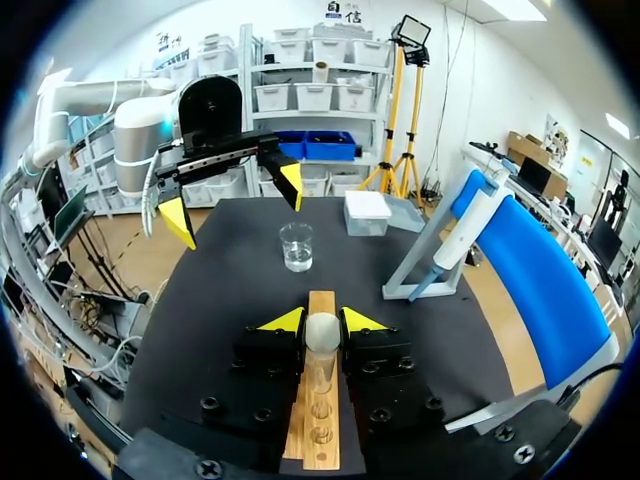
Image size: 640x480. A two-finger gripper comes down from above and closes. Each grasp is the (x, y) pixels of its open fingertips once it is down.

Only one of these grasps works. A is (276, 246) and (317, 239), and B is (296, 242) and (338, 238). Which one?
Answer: A

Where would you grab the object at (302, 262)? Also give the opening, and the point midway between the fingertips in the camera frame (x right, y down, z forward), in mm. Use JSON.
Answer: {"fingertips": [[276, 244], [318, 241]], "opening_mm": 84, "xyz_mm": [-54, 19, 423]}

